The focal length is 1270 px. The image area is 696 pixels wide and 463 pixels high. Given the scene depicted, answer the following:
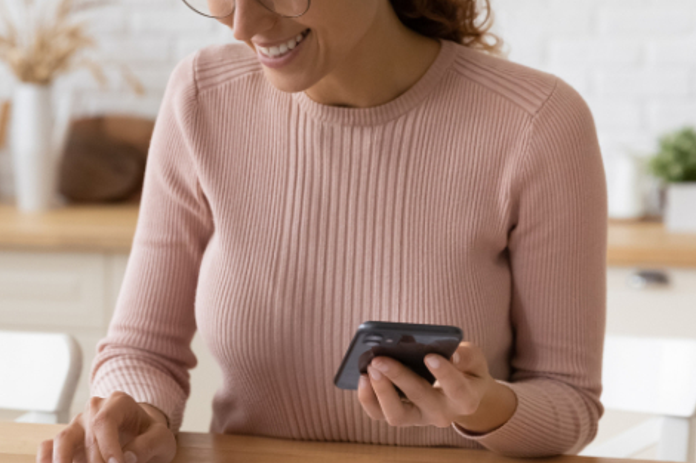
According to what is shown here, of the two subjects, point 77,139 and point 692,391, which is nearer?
point 692,391

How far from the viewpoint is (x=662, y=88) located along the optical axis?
321 cm

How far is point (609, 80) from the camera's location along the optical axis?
10.6 ft

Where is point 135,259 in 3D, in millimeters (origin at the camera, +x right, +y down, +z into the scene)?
(-262, 35, 1561)

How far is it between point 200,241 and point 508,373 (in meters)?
0.41

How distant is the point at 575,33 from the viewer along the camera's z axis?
10.6 ft

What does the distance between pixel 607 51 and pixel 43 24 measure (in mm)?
1487

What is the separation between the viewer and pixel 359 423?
149 cm

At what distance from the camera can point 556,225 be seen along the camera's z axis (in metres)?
1.45

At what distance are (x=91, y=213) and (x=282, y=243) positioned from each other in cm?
173

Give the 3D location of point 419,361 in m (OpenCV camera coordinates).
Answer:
(0.07, 0.12, 1.18)

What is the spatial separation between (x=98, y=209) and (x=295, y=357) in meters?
1.85

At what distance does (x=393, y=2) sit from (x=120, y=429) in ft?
2.13

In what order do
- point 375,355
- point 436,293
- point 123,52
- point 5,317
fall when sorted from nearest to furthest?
point 375,355 → point 436,293 → point 5,317 → point 123,52

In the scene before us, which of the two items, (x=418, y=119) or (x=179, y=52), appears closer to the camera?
(x=418, y=119)

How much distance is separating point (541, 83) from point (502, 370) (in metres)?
0.34

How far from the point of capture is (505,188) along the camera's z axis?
57.7 inches

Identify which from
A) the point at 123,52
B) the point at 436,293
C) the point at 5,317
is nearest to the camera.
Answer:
the point at 436,293

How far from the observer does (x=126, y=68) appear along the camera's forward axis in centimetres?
340

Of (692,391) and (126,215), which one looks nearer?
(692,391)

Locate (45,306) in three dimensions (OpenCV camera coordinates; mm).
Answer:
(-686, 172, 2853)

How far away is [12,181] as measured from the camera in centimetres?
348

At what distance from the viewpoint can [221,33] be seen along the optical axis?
340 cm
